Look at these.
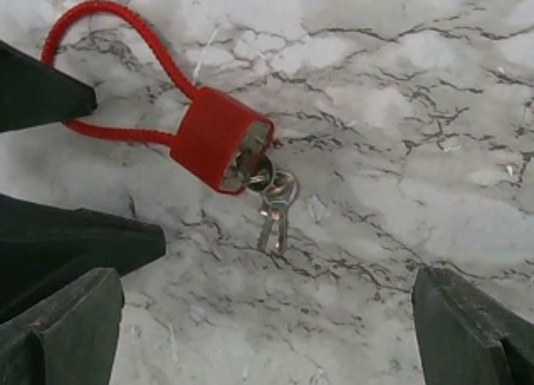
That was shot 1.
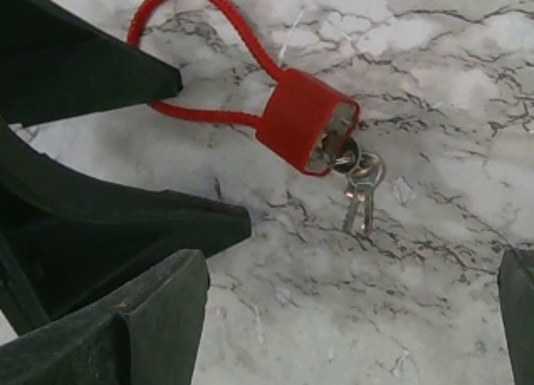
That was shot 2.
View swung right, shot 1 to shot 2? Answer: no
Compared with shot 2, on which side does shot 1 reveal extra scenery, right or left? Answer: right
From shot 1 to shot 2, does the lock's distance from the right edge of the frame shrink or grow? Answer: shrink
